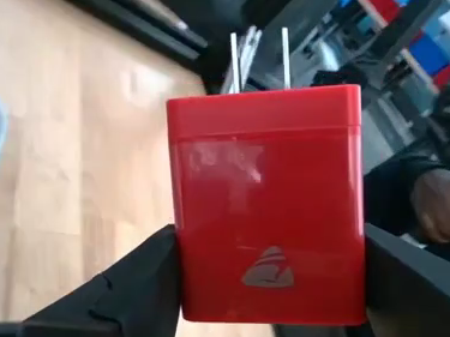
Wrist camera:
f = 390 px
Prompt: From this photo, how wide is the red block at pixel x=265, y=200 (millimetres)?
Response: 45 mm

